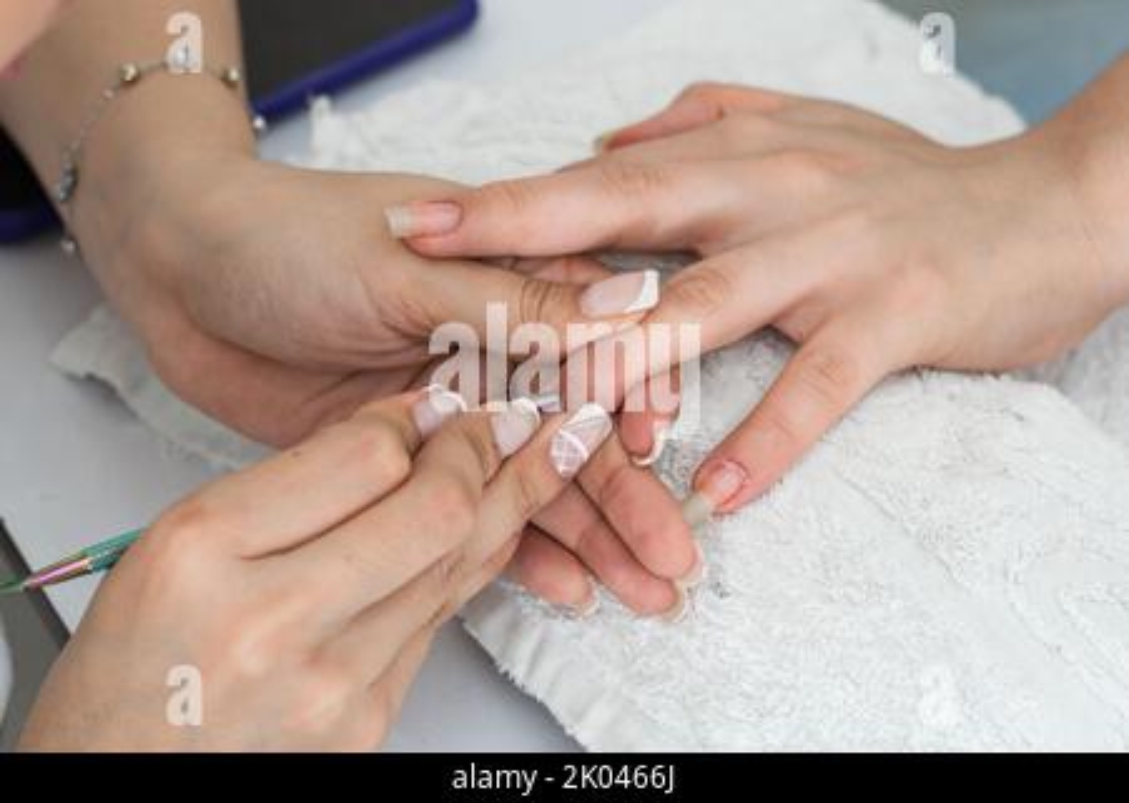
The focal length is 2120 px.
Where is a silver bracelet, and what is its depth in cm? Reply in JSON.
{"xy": [106, 101], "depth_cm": 56.1}
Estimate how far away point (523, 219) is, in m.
0.49
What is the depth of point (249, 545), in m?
0.41
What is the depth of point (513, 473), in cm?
46.7
